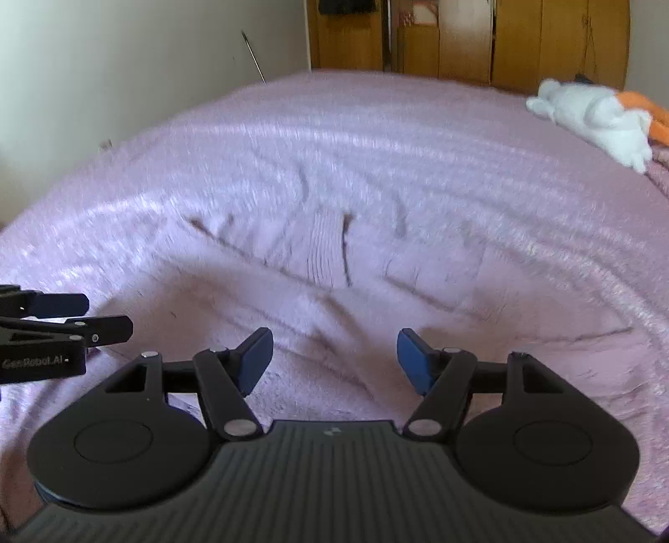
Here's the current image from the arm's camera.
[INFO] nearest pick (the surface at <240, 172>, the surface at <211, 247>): surface at <211, 247>
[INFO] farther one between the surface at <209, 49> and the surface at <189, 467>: surface at <209, 49>
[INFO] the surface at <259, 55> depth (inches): 94.7
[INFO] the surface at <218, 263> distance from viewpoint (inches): 11.1
